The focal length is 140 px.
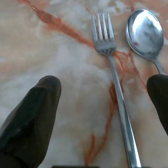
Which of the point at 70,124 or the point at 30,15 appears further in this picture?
the point at 30,15

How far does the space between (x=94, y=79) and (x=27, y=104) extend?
0.090 metres

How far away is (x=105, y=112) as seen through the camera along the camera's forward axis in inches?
5.10

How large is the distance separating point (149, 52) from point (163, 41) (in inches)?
0.77

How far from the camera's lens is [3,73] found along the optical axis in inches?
6.01

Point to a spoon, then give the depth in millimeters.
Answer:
(145, 33), 150 millimeters

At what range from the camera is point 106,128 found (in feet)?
0.406

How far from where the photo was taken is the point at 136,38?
0.493 ft

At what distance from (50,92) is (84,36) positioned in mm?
116

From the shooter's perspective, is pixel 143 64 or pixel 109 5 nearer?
pixel 143 64

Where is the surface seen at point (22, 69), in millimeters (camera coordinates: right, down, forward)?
(-68, -16, 154)

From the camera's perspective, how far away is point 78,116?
0.129 m

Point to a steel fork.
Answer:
[112,66]

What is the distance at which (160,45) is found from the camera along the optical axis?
0.151m

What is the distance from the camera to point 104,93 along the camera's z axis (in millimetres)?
138

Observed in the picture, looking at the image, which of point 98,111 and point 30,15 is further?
point 30,15

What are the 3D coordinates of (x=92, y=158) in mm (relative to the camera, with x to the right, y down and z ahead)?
(7, 61, 115)

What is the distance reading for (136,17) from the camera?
15.2cm

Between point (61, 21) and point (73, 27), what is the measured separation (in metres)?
0.020
